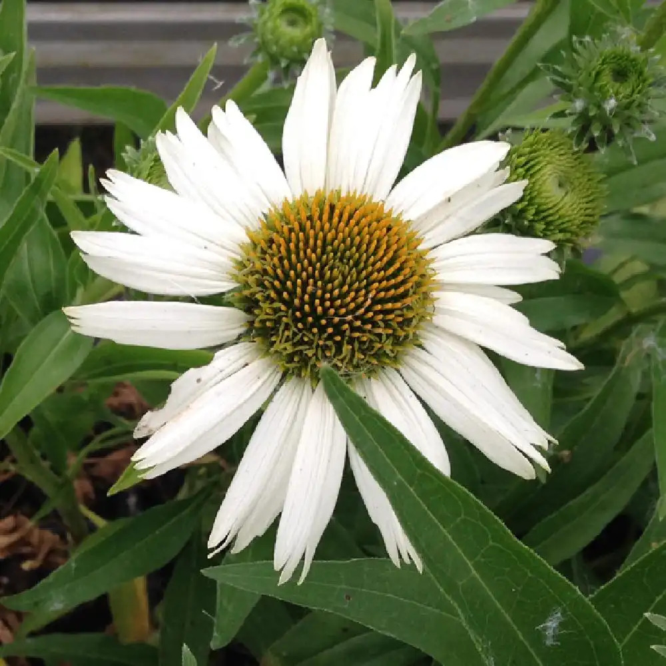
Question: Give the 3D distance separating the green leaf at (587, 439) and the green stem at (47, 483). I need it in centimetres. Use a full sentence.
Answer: The 3D distance between the green leaf at (587, 439) and the green stem at (47, 483) comes to 10.6cm.

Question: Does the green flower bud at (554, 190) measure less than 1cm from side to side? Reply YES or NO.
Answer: NO

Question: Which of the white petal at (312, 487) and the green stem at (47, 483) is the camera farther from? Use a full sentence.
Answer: When the white petal at (312, 487) and the green stem at (47, 483) are compared by camera distance, the farther is the green stem.

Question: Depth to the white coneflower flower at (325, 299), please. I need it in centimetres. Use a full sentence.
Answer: The white coneflower flower at (325, 299) is at a depth of 19.6cm.

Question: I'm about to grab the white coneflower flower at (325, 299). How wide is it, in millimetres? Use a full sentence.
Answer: A grasp on the white coneflower flower at (325, 299) requires a jaw opening of about 89mm.

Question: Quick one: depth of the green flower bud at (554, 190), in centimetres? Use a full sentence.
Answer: From the viewpoint of this photo, the green flower bud at (554, 190) is 20.6cm away.

